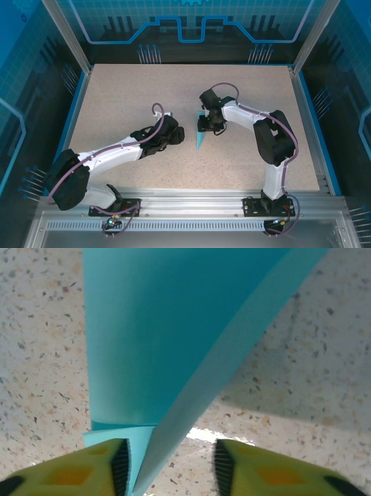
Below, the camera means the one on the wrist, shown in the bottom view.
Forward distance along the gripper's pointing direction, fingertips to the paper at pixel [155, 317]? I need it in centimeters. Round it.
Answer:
3 cm
